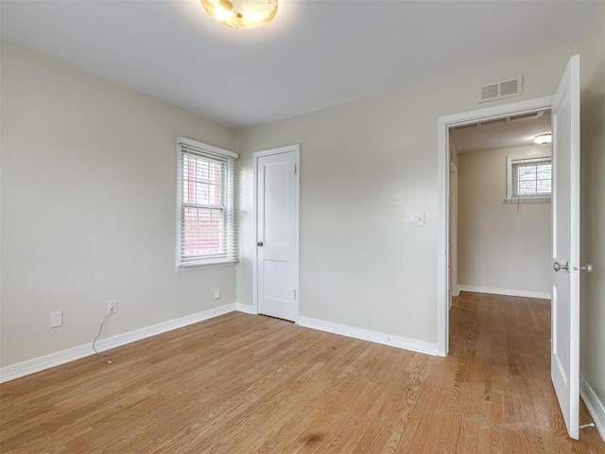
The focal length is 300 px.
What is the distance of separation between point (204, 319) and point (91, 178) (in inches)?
77.7

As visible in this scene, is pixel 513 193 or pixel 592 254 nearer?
pixel 592 254

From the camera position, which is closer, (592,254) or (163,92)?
(592,254)

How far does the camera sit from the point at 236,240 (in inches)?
163

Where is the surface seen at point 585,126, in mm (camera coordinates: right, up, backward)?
(1888, 671, -2023)

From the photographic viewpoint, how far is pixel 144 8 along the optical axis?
1874 mm

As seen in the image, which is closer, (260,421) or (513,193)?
(260,421)

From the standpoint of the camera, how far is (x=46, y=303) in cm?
243

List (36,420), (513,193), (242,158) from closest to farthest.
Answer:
(36,420)
(242,158)
(513,193)

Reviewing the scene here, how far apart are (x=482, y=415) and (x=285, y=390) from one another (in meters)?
1.24

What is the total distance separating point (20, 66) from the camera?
2275mm

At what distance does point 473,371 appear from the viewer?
2.39 m

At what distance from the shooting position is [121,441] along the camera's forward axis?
5.28ft

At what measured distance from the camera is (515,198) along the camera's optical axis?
514 centimetres

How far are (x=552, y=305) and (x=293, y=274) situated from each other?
7.92 ft

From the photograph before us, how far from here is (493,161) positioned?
5309 millimetres

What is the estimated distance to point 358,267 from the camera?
3168 mm

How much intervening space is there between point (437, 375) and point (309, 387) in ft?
3.30

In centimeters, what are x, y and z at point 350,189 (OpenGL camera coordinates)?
(51, 40, -323)

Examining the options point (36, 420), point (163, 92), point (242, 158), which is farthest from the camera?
point (242, 158)

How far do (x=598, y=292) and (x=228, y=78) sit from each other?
3138mm

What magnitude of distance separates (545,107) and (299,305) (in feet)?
9.61

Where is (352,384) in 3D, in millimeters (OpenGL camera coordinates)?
(361, -1146, -2209)
